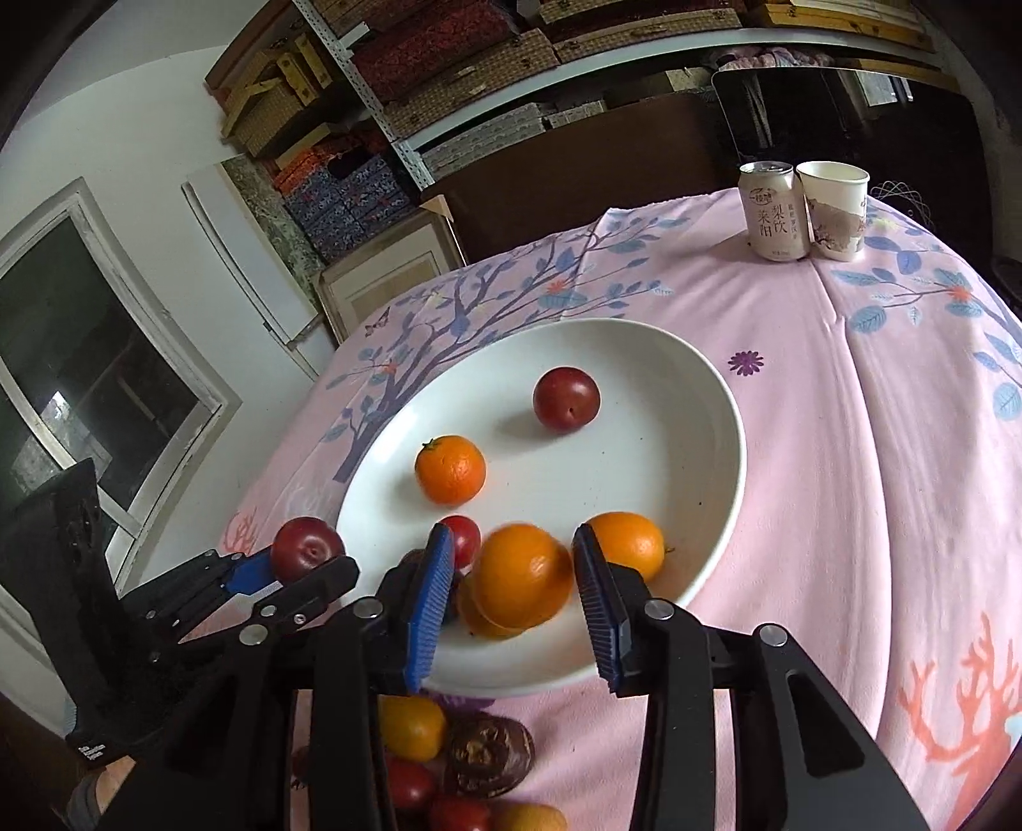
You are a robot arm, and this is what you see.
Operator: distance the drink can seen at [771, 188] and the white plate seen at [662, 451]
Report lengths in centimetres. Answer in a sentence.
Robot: The straight-line distance between the drink can seen at [771, 188] and the white plate seen at [662, 451] is 26.3 centimetres.
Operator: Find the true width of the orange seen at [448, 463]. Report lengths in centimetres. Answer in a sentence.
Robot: In reality, the orange seen at [448, 463] is 4.2 centimetres wide.
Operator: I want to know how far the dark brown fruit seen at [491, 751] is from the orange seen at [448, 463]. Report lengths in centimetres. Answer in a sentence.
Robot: Measured point to point, the dark brown fruit seen at [491, 751] and the orange seen at [448, 463] are 16.0 centimetres apart.
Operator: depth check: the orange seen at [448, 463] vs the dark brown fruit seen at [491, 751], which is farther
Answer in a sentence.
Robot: Between the orange seen at [448, 463] and the dark brown fruit seen at [491, 751], the object deeper in the scene is the orange.
